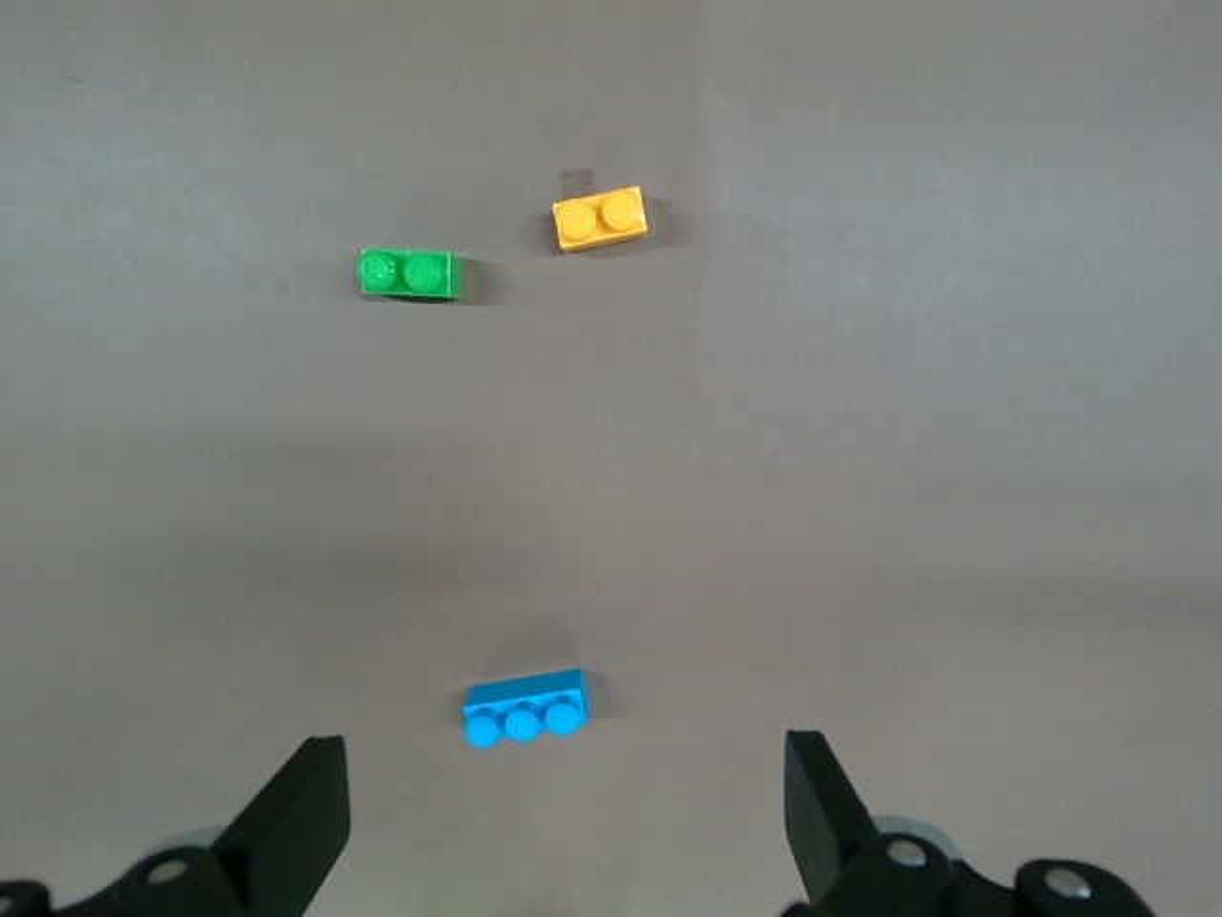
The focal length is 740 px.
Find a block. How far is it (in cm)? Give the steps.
Location: (520, 707)
Edges: (464, 719), (586, 699)
Span in pixels = √((586 - 464)² + (719 - 699)²) = 124 px
Actual span ≈ 9.8 cm
Depth = focal length × actual span / span in pixels = 740 × 9.8 / 124 = 58.5 cm
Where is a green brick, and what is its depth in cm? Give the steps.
Location: (392, 272)
Edges: (357, 272), (460, 275)
Span in pixels = √((460 - 357)² + (275 - 272)²) = 103 px
Actual span ≈ 7.1 cm
Depth = focal length × actual span / span in pixels = 740 × 7.1 / 103 = 51.0 cm
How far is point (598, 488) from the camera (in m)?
0.59
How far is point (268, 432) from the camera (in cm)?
58.4
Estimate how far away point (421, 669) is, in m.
0.62
